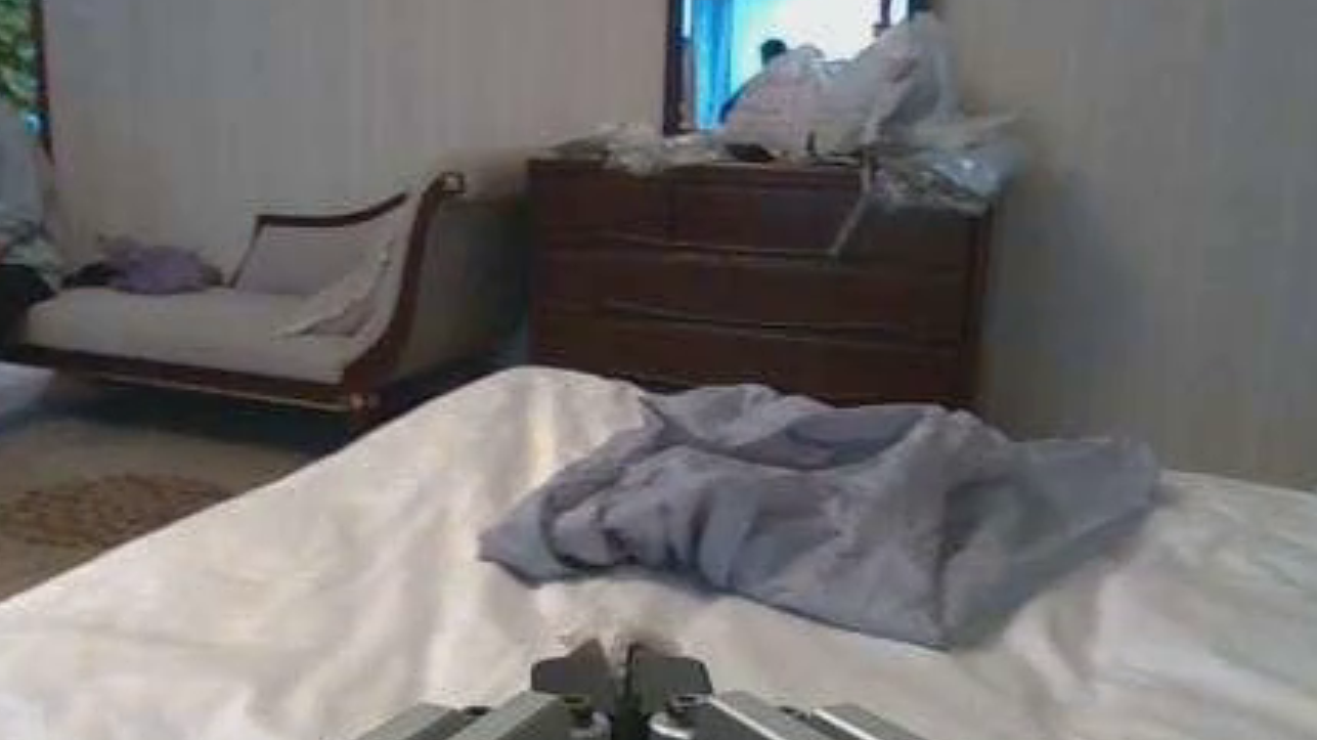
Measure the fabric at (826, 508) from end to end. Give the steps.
Real size ~ 47.1 cm
Edges: (571, 465), (1091, 553)
Size in pixels = sqrt((1091 - 571)**2 + (553 - 465)**2) = 527 px
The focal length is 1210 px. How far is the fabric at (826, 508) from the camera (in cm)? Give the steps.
Distance from the camera = focal length * real size / size in pixels = 1210 * 47.1 / 527 = 108.1 cm
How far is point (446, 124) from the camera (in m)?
3.779
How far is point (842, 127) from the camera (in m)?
2.898
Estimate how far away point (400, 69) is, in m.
3.807
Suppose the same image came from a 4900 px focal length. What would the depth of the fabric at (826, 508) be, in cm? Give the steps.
Distance from the camera = focal length * real size / size in pixels = 4900 * 47.1 / 527 = 437.9 cm
